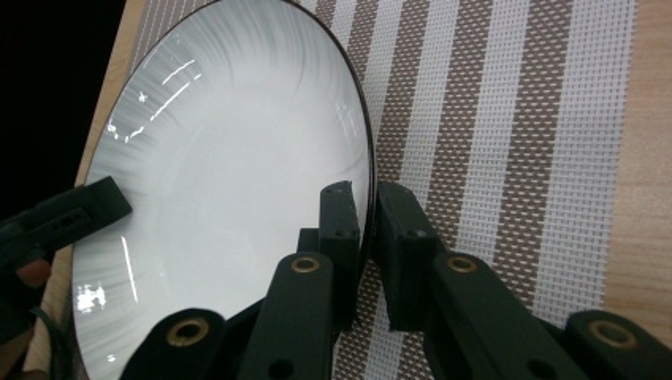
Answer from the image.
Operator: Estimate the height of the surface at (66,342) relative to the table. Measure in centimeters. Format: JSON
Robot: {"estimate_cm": 0}
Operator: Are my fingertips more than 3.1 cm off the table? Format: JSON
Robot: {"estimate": false}
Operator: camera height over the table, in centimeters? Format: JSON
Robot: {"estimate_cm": 11}
